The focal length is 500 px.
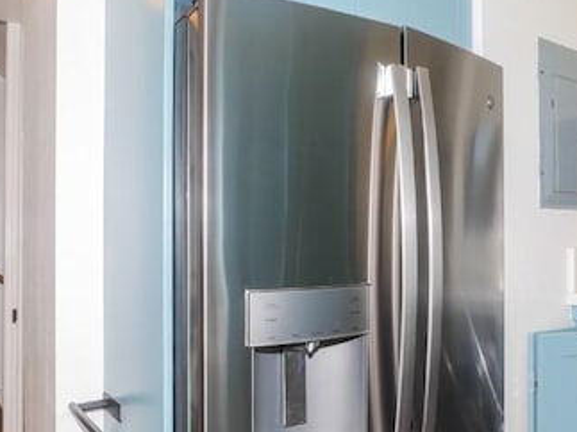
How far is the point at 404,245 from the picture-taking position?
3.24ft

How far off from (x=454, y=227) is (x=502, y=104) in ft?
1.45

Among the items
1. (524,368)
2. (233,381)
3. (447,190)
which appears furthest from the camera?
(524,368)

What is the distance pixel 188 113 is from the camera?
867mm

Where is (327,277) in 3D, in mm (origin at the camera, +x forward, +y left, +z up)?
(912, -70, -114)

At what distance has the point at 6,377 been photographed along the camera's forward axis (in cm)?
227

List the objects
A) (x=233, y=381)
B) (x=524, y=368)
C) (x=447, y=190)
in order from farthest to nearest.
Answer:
(x=524, y=368) → (x=447, y=190) → (x=233, y=381)

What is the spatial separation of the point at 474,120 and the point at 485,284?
0.39 meters

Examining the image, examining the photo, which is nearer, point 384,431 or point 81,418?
point 384,431

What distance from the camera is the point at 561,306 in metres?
1.68

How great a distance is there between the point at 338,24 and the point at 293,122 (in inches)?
8.6

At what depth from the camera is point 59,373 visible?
1263 mm

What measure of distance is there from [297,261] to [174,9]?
0.51 meters

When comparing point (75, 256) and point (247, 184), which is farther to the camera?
point (75, 256)

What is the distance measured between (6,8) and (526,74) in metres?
2.31

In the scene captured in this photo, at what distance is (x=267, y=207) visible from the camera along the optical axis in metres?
0.86

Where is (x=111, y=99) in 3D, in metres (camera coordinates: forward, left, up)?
(1.28, 0.45, 0.29)

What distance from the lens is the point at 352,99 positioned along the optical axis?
0.97 m

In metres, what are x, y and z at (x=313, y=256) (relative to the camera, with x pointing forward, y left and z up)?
(0.90, -0.04, -0.07)

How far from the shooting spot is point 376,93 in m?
1.00

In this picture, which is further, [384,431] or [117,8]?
[117,8]

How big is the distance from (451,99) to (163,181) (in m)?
0.66

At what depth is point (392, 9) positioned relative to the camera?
4.05 feet
